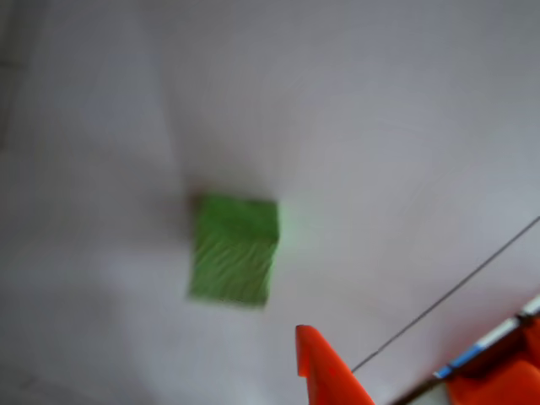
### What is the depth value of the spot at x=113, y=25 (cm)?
9.6 centimetres.

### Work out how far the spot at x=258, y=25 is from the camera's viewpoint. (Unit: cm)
9.7 centimetres.

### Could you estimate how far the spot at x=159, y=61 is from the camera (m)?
0.101 metres.

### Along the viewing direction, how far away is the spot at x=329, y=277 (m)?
0.148 metres.

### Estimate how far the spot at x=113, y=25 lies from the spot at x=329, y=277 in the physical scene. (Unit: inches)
5.3 inches.

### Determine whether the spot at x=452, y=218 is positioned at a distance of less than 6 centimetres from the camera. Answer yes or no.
No.

